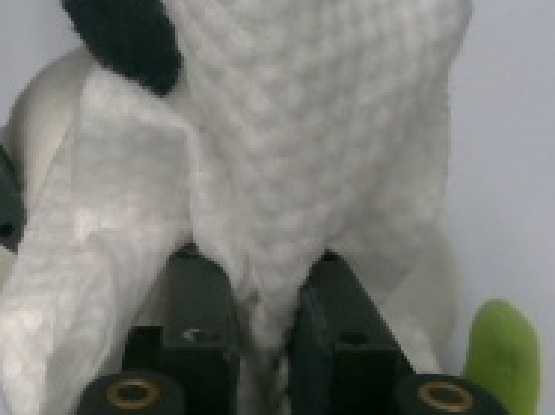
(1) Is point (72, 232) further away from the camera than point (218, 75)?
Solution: yes
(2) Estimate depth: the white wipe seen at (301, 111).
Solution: approx. 8cm
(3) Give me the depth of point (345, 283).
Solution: approx. 9cm
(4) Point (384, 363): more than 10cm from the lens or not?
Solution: no
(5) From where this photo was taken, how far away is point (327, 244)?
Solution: approx. 10cm
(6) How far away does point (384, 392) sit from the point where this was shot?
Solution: approx. 8cm
